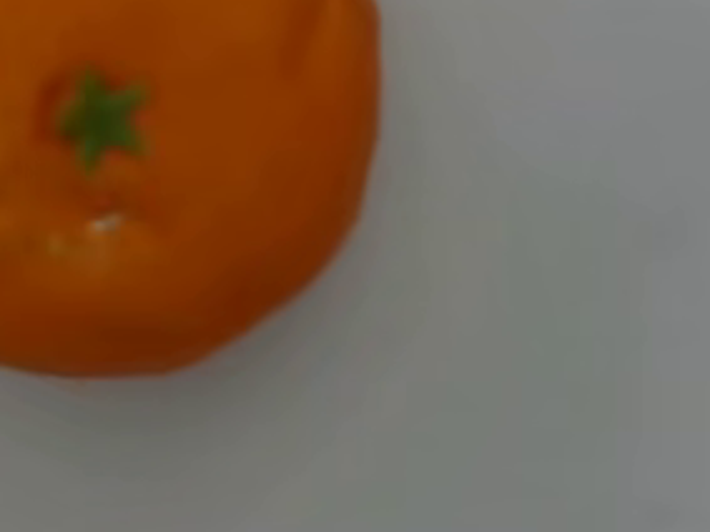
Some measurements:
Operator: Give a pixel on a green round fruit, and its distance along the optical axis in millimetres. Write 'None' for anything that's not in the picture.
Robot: None
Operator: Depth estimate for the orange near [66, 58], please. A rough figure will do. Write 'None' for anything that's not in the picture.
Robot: 148 millimeters
